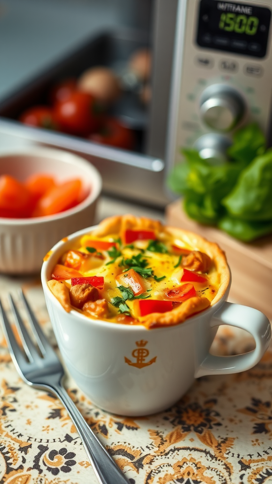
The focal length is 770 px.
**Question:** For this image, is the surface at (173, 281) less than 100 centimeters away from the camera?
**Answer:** Yes.

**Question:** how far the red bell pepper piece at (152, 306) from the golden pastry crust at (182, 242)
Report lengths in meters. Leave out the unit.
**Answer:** 0.078

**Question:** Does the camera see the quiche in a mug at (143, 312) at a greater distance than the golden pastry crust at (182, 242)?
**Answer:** No.

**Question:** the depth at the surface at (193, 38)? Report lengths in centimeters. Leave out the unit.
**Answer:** 55.8

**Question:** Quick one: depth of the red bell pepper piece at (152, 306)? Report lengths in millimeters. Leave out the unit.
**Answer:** 440

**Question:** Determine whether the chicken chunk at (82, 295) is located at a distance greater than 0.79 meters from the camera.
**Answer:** No.

